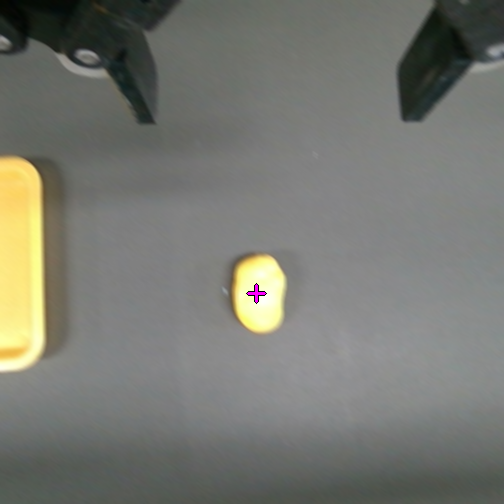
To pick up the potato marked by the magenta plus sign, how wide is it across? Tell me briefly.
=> Maybe 6.4 cm.
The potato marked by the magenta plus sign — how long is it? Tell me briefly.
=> 9.7 cm or so.
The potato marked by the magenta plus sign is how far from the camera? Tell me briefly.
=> About 49.7 cm.
